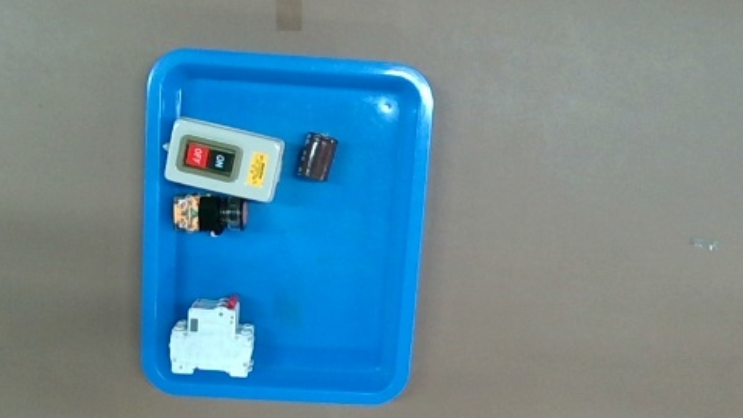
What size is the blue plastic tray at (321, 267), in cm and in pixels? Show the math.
Actual size ~ 32.8 cm
Opposite edges: (272, 398), (292, 56)
Size in pixels = sqrt((292 - 272)**2 + (398 - 56)**2) = 343 px
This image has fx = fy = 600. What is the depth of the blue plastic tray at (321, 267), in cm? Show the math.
Distance = focal length * actual size / size in pixels = 600 * 32.8 / 343 = 57.4 cm
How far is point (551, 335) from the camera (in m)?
0.623
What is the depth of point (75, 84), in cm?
57.0
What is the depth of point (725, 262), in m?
0.614
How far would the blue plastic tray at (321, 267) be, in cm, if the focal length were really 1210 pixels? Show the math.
Distance = focal length * actual size / size in pixels = 1210 * 32.8 / 343 = 115.7 cm
